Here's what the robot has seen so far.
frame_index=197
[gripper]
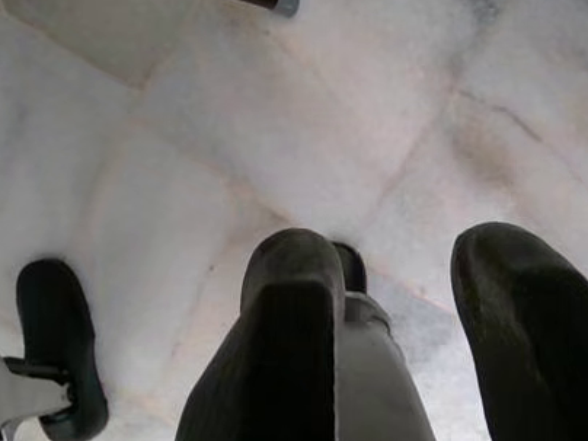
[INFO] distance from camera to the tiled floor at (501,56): 24 inches
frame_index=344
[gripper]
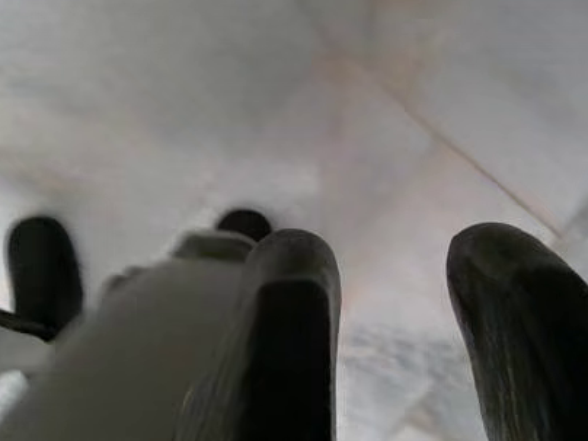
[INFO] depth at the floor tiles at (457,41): 24 inches
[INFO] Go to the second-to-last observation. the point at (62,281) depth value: 25 inches
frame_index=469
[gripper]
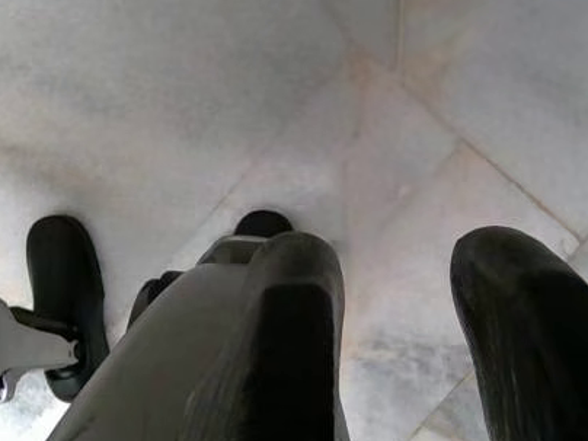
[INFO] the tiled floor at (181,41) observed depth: 24 inches
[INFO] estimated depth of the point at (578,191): 24 inches
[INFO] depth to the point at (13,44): 24 inches
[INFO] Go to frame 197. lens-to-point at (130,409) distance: 25 inches
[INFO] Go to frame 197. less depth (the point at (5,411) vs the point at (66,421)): the point at (5,411)
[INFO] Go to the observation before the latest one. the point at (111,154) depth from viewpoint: 24 inches
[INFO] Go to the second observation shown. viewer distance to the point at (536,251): 3 inches
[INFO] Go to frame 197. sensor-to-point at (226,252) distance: 24 inches
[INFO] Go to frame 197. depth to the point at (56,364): 24 inches
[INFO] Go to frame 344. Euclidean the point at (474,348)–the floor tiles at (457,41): 23 inches
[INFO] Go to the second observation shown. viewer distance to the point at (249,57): 24 inches
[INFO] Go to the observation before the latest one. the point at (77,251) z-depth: 25 inches
